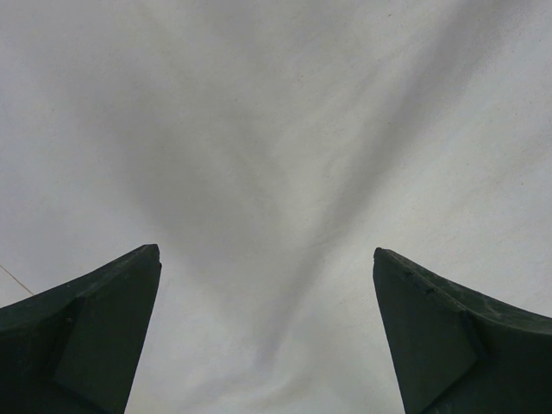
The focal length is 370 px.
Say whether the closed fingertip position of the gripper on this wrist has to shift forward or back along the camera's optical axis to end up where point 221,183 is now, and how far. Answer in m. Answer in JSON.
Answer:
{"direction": "forward", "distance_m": 0.090}

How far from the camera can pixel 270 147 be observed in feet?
0.73

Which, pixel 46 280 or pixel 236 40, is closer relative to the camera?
pixel 236 40

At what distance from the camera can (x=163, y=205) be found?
0.25 metres

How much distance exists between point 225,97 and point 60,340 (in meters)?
0.17

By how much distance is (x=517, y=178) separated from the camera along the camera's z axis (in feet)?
0.69

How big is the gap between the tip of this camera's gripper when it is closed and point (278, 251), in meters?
0.11

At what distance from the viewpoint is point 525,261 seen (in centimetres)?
22.9

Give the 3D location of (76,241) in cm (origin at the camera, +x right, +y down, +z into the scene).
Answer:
(-15.2, 2.6, 28.0)

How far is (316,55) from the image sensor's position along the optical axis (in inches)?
7.81

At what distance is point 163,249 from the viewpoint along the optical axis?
0.27 meters

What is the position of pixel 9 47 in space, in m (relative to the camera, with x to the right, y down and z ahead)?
(-0.163, -0.098, 0.223)

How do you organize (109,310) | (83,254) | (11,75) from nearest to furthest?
(109,310) < (11,75) < (83,254)

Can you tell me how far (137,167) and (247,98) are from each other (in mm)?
88

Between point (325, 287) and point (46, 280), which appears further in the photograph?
point (46, 280)

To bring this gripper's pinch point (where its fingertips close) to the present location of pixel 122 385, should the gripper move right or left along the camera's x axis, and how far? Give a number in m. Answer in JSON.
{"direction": "left", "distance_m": 0.042}

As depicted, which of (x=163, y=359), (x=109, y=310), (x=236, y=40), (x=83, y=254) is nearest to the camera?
(x=109, y=310)

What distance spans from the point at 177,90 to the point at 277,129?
0.06 m

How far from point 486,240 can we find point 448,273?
0.103 ft

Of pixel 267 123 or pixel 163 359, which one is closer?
pixel 267 123

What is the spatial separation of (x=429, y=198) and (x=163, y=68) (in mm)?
173

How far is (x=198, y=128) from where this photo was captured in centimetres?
22.6

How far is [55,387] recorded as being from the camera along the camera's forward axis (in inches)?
3.02

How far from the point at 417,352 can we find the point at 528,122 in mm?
155

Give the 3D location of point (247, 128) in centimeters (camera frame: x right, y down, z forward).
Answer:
(-1.7, -4.6, 22.1)

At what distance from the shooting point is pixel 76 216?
0.27 m

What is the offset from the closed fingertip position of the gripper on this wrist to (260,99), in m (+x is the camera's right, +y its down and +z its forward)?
(-0.004, -0.080, 0.064)
